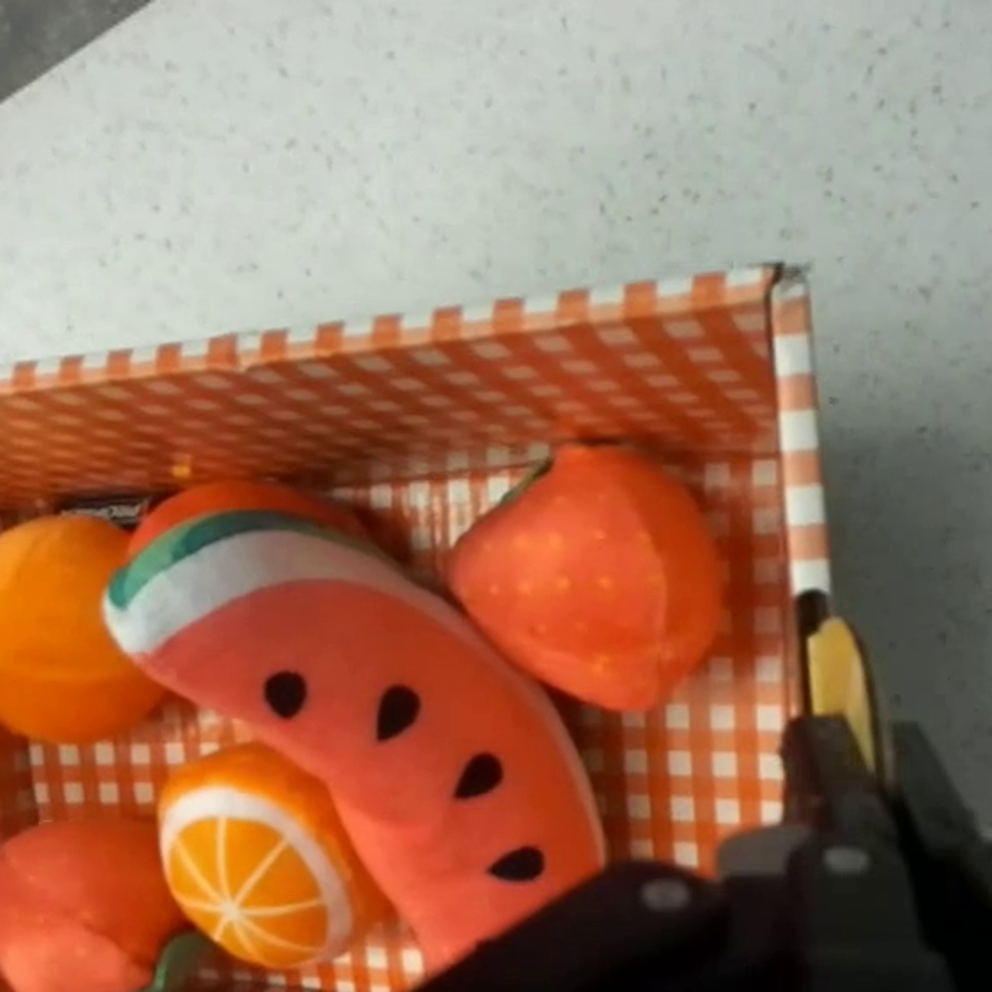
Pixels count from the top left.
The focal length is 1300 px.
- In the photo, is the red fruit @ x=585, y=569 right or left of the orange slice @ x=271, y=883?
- Right.
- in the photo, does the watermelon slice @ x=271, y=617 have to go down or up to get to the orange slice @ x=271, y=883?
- Down.
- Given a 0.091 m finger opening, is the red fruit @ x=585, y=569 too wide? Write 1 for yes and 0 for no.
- 0
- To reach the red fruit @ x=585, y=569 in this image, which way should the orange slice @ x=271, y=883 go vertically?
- Up.
